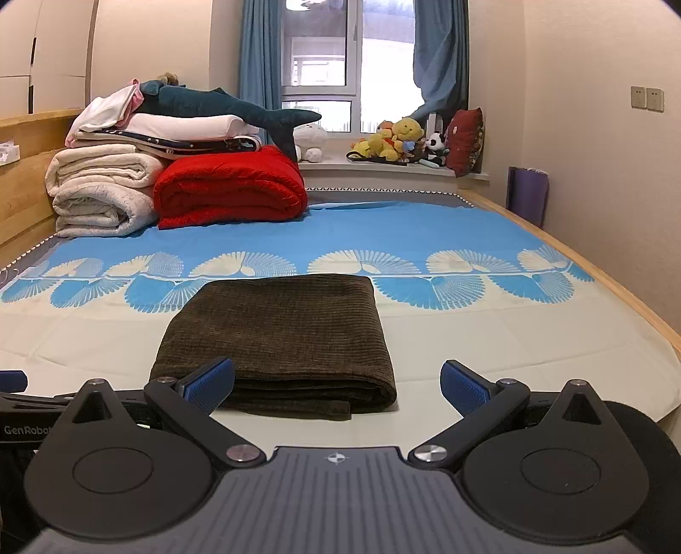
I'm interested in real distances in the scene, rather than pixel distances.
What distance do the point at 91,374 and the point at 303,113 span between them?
110.4cm

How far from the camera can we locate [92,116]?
903mm

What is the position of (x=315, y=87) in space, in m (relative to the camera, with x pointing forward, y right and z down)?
(2.064, -0.181, -1.510)

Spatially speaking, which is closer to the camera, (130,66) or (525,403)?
(525,403)

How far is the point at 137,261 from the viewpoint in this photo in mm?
807

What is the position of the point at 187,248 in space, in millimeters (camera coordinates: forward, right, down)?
(892, -466, -119)

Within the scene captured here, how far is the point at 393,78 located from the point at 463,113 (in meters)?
0.896

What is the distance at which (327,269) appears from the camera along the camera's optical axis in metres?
0.780

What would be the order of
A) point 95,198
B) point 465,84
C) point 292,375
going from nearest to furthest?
point 292,375, point 95,198, point 465,84

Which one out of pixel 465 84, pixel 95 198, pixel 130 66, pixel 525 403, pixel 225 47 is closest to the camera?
pixel 525 403

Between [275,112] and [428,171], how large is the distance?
0.864m

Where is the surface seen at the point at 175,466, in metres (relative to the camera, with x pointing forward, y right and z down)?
(0.049, -0.032, 0.035)

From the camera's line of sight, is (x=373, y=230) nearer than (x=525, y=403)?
No

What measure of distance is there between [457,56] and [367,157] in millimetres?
1065

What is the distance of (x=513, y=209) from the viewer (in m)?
1.386

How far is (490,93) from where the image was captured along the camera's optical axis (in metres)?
1.348

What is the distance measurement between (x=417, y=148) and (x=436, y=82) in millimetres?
586

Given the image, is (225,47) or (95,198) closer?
(95,198)

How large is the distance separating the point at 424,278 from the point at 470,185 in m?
1.136

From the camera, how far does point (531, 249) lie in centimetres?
90.7

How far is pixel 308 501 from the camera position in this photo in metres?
0.045

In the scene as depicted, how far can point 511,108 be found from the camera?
4.511ft

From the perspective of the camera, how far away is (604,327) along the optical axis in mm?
532
